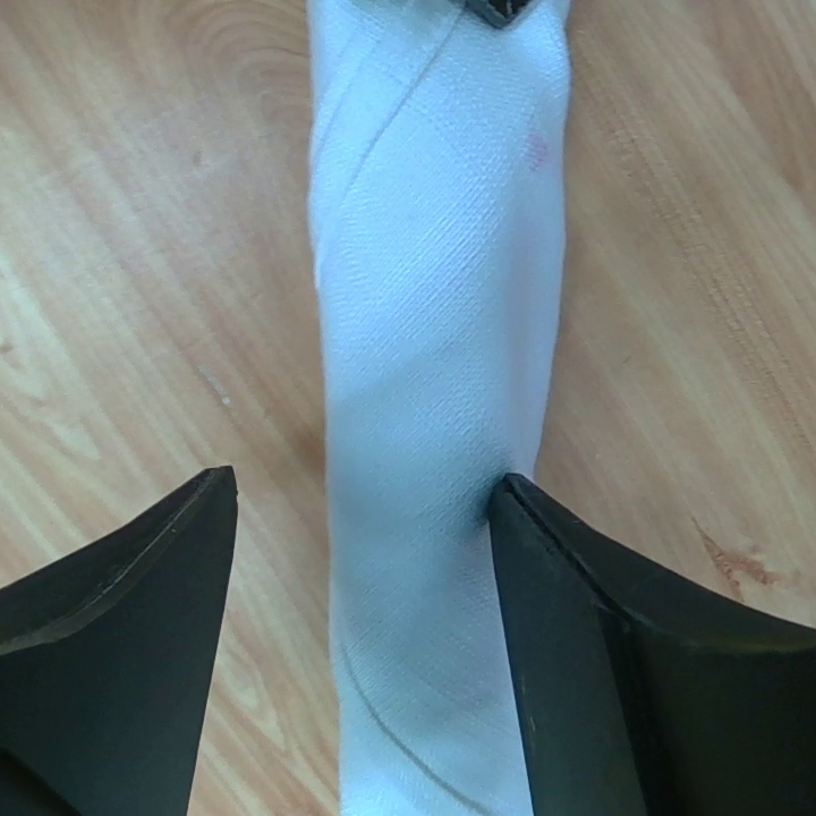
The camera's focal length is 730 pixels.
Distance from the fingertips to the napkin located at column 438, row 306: 4.0 centimeters.
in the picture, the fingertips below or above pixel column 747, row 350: Below.
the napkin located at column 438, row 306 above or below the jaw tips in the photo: Above.
